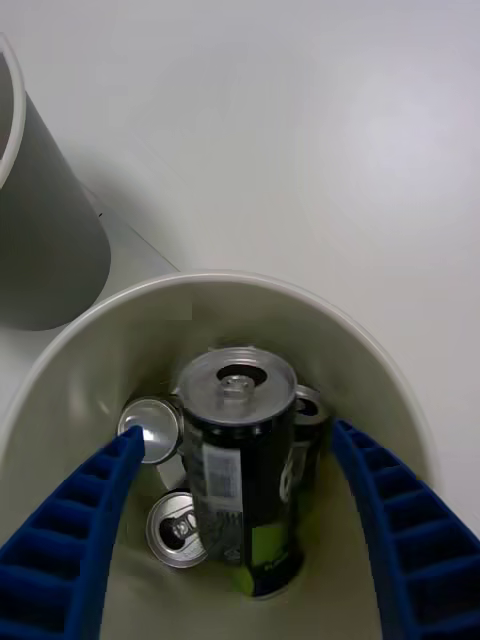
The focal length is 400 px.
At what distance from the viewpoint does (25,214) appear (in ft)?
0.792

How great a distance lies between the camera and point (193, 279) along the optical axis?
0.197 meters

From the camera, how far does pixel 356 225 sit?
0.441m

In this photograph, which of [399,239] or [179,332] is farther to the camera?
[399,239]

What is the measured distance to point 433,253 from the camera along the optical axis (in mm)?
432

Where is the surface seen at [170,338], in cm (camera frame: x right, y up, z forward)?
(-4.4, -1.0, 26.3)

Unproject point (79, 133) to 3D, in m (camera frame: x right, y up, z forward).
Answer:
(-0.190, 0.231, 0.474)

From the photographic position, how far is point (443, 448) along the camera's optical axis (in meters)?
0.394

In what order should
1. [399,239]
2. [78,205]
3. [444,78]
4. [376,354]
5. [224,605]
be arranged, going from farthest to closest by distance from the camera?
[444,78]
[399,239]
[78,205]
[224,605]
[376,354]

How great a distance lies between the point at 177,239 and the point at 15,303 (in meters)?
0.189

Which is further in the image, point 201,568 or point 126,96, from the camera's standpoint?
point 126,96

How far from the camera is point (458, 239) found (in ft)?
1.425

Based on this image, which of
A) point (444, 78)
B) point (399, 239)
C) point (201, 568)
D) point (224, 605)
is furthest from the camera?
point (444, 78)

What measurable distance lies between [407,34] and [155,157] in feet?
1.163

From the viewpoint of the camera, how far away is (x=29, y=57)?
49.9 centimetres

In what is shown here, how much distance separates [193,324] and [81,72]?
0.432 meters

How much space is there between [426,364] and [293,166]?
0.266 m

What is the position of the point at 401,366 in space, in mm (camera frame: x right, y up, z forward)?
(173, -46, 410)

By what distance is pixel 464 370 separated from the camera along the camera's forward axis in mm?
407

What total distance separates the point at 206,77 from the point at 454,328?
1.368ft

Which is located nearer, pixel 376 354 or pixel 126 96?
pixel 376 354

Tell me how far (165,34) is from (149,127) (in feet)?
0.448

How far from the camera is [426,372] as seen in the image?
1.340ft
